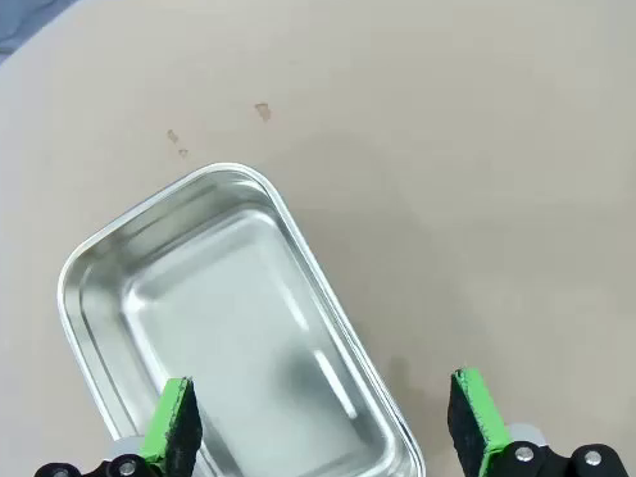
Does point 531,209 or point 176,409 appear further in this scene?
point 531,209

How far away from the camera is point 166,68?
288mm

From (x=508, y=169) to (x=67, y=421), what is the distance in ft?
1.041

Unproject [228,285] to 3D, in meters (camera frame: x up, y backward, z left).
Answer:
(-0.026, -0.259, 0.050)

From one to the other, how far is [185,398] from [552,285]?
20.3 cm

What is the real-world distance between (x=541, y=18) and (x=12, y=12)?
1976mm

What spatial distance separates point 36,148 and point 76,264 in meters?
0.134

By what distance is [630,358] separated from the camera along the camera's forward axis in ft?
0.733

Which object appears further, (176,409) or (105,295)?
(105,295)

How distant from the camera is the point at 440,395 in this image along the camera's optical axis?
9.26 inches

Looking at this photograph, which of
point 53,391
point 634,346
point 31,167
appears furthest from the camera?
point 31,167

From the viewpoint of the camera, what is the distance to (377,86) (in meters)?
0.267

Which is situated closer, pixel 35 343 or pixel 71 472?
pixel 71 472

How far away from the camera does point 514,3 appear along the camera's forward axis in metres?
0.266

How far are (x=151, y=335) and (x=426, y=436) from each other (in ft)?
0.550

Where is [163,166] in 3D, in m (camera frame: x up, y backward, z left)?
(0.045, -0.276, 0.096)

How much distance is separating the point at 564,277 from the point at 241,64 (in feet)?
0.767

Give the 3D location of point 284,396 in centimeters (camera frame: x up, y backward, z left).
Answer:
(-8.7, -24.6, 1.9)

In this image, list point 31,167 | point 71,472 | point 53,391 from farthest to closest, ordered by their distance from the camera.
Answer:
point 31,167 > point 53,391 > point 71,472

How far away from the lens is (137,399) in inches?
9.43

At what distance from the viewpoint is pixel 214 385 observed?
0.251m

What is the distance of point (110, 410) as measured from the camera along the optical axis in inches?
8.40

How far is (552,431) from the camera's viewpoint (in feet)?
0.735
